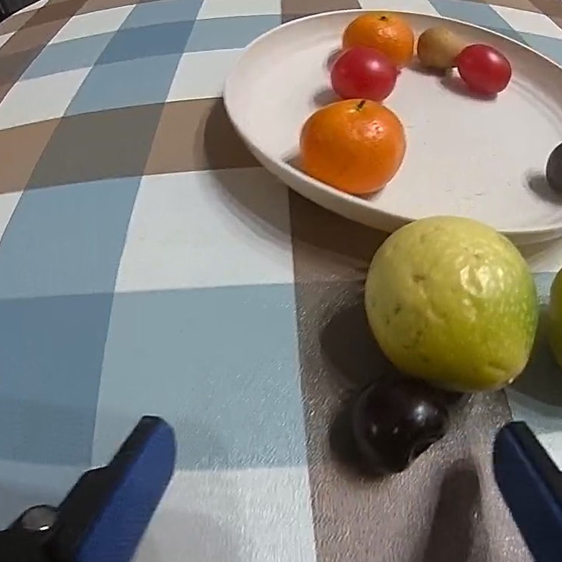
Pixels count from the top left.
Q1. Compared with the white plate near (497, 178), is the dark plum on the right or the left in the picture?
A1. left

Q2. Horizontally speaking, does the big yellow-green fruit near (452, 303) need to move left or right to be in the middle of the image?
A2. left

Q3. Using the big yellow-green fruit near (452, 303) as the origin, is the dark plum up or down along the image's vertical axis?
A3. down

